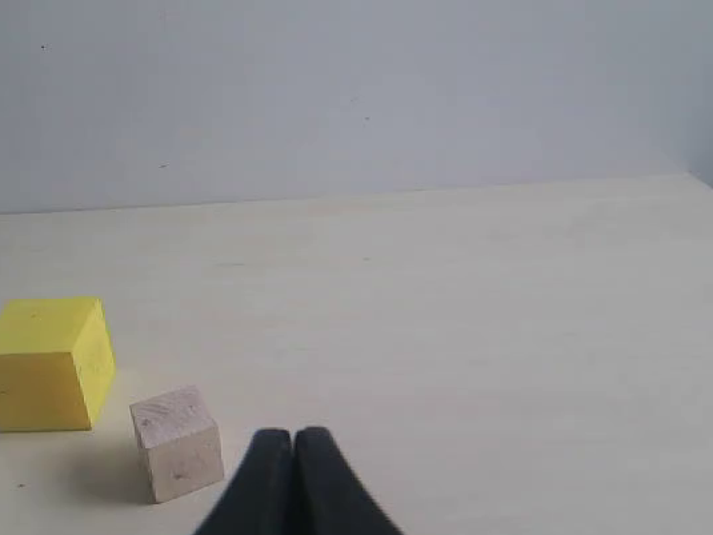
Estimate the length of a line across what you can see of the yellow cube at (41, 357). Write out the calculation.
Real size ≈ 8.1 cm
Edge pixels: (40, 299), (43, 429)
Size in pixels = √((43 - 40)² + (429 - 299)²) = 130 px
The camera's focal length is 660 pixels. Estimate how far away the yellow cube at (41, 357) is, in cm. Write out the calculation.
Distance = focal length × real size / size in pixels = 660 × 8.1 / 130 = 41.1 cm
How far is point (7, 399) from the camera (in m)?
0.38
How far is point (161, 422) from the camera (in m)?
0.34
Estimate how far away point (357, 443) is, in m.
0.37
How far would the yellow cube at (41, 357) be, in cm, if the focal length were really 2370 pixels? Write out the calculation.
Distance = focal length × real size / size in pixels = 2370 × 8.1 / 130 = 147.7 cm
